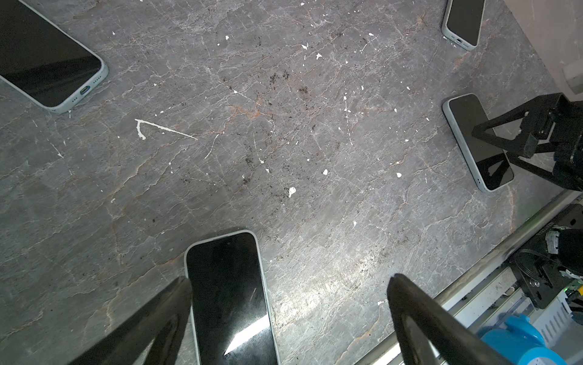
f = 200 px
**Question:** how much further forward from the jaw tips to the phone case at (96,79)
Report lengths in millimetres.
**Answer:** 186 mm

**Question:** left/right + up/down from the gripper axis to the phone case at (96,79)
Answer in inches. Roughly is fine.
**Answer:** left: 8 in, up: 3 in

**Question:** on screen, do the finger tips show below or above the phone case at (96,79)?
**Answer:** below

